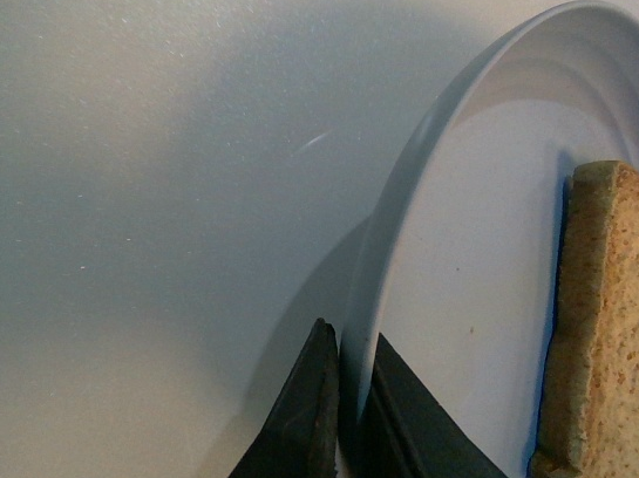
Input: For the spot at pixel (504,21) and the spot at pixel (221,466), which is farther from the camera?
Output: spot at pixel (504,21)
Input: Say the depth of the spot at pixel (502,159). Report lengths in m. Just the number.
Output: 0.143
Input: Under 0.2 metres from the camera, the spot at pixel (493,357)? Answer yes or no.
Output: Yes
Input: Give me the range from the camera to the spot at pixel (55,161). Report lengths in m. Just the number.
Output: 0.131
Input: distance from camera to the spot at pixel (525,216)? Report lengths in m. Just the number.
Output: 0.155
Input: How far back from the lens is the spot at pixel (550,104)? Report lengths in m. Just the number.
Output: 0.152
